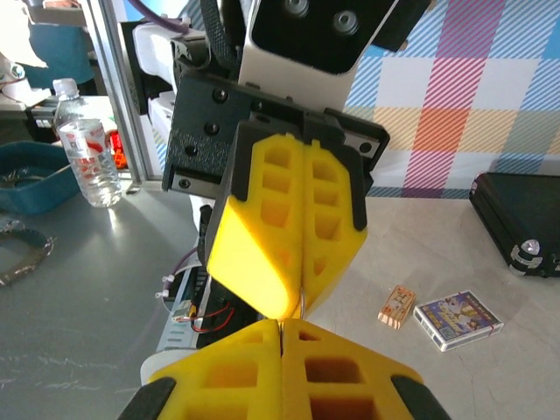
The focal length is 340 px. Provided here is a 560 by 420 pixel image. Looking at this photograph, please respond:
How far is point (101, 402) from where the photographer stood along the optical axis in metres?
0.37

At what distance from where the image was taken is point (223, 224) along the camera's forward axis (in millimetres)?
110

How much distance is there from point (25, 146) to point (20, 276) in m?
0.36

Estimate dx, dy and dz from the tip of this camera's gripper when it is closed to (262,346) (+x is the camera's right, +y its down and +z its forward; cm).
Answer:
(-0.4, -0.5, -1.7)

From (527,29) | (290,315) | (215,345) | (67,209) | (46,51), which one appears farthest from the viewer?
(46,51)

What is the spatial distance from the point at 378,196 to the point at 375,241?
0.20 metres

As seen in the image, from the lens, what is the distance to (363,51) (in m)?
0.12

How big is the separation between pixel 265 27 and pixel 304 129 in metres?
0.04

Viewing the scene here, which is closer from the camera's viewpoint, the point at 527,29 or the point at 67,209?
the point at 527,29

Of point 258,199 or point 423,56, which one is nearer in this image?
point 258,199

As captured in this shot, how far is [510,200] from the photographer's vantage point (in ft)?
1.81

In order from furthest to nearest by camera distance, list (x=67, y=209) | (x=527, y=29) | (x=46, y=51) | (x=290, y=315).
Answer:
(x=46, y=51)
(x=67, y=209)
(x=527, y=29)
(x=290, y=315)

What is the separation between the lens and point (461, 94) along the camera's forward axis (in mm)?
614

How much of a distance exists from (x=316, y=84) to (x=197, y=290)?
1.327 ft

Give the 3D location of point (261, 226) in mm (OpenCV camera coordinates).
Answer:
(-4, 5, 105)

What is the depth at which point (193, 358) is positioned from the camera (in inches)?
2.79

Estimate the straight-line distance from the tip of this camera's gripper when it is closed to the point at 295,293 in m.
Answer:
0.01

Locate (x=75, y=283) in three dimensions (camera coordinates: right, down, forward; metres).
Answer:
(-0.294, 0.107, 0.500)

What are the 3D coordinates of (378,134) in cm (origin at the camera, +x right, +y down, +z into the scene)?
(5.0, -3.8, 16.9)

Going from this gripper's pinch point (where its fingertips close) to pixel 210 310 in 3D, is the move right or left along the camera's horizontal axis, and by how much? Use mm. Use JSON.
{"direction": "left", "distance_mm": 88}

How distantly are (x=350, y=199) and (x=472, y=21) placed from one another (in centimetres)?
59.3

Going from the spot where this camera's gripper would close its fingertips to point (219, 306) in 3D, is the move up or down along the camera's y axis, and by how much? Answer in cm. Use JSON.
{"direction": "down", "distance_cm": 9.0}

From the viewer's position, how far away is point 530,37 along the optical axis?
555 millimetres

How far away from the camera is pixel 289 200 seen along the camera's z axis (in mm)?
113

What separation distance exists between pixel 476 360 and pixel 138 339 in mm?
411

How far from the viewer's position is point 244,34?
19.0 centimetres

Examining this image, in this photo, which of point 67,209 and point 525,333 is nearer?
point 525,333
